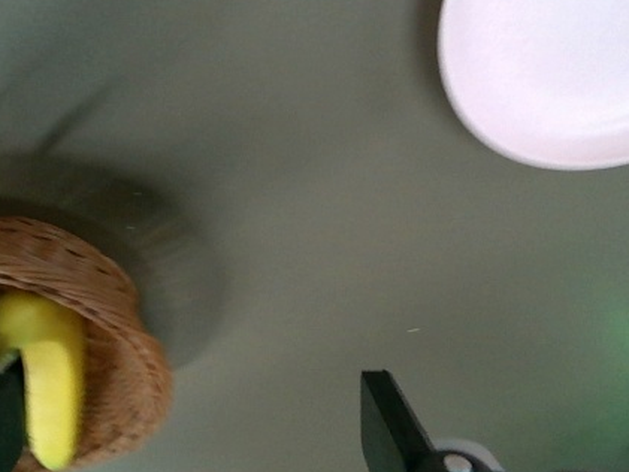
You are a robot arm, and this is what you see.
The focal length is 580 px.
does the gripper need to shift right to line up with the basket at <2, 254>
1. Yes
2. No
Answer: 2
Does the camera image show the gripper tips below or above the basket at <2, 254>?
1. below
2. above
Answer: 1
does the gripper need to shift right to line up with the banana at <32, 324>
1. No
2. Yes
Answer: 1
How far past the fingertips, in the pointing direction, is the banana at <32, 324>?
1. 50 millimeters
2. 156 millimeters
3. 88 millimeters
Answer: 2
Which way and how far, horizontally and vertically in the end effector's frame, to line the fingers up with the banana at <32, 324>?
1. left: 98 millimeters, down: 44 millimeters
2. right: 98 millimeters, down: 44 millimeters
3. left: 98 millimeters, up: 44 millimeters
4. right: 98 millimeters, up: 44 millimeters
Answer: 1
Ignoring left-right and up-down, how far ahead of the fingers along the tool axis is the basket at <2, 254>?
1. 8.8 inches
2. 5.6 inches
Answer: 2
